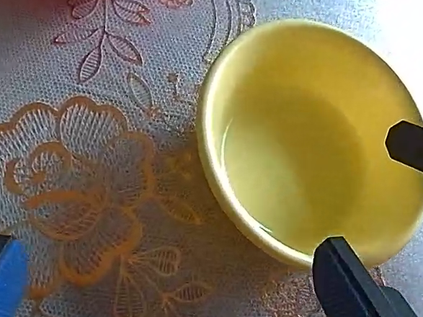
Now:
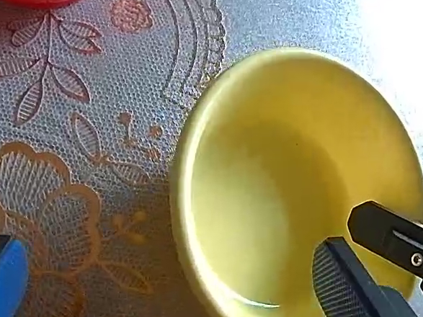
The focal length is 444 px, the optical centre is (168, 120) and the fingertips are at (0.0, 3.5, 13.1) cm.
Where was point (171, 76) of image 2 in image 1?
[210, 44]
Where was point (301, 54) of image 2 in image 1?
[310, 24]
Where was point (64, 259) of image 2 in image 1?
[123, 194]
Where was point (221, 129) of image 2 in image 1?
[243, 87]
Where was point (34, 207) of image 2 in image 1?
[96, 150]
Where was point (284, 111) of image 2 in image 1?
[299, 74]
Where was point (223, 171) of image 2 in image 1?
[250, 125]
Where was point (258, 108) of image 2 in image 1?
[275, 70]
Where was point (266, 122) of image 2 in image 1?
[285, 84]
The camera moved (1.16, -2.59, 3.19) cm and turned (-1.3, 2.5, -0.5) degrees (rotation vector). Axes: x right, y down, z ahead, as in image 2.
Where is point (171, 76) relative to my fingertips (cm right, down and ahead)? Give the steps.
Same point in image 1: (210, 44)
Lens distortion: small
With the camera's turn undone = (210, 44) rotated by (1.3, -2.5, 0.5) degrees = (191, 34)
Disparity in y = 34 - 76 = -42 px
Pixels from centre = 34 - 120 = -86 px
Depth = (focal length * move down - pixels from centre * move ahead) / disparity = (444 * (-2.59) - (-86) * 3.19) / (-42) = (-1149.96 - (-274.34)) / (-42) = -875.62 / (-42) = 20.8 cm
Right of the camera = (x - centre x) * depth / focal length = (171 - 168) * 20.8 / 444 = 0.1 cm
Down from the camera = (y - centre y) * depth / focal length = (76 - 120) * 20.8 / 444 = -2.1 cm
From the fingertips = (right, down, depth) - fingertips = (0.1, -2.1, 20.8) - (0.0, 3.5, 13.1) = (0.1, -5.6, 7.7) cm
Between the fingers? no
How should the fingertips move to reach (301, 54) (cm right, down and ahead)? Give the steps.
Same point in image 1: (310, 24)
Lens distortion: too large to triangulate
Depth by eye: about 17.1 cm
Right of the camera: about 5.3 cm
Down from the camera: about -2.6 cm
From the fingertips = (right, down, depth) - fingertips = (5.3, -2.6, 17.1) - (0.0, 3.5, 13.1) = (5.3, -6.1, 4.0) cm
Between the fingers? no
